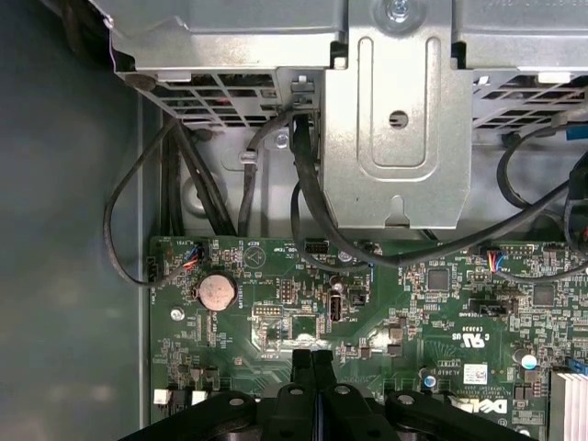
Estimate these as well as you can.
[request] I'd like the distance from the camera to the spot at pixel (344, 261). Report lengths in centimeters. Round it.
[reply] About 20 centimetres.
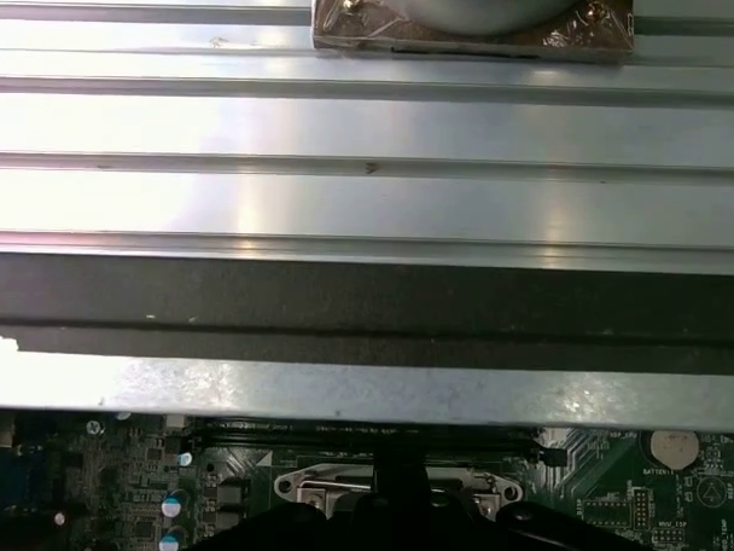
[request] I'd like the distance from the camera to the spot at pixel (256, 175). Report lengths in centimeters. Round it.
[reply] About 24 centimetres.
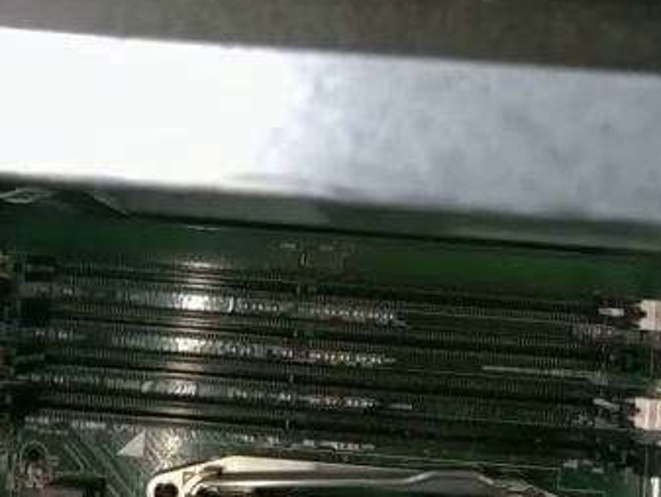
[request] I'd like the distance from the camera to the spot at pixel (222, 399). Report lengths in centimeters. Round it.
[reply] About 18 centimetres.
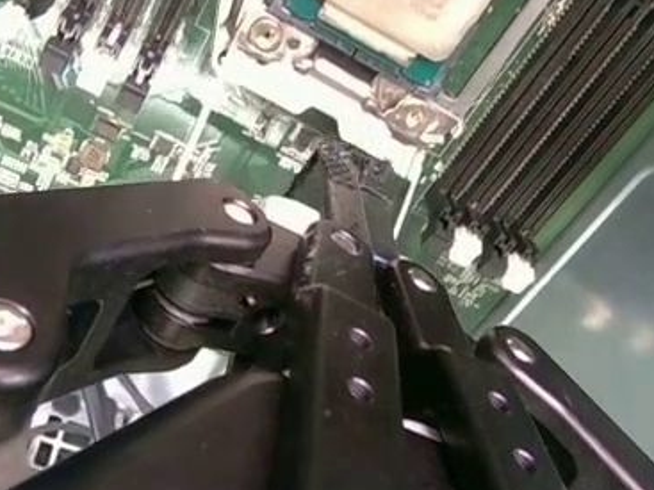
[request] I'd like the distance from the camera to the spot at pixel (264, 326). Report lengths in centimeters. Round it.
[reply] About 12 centimetres.
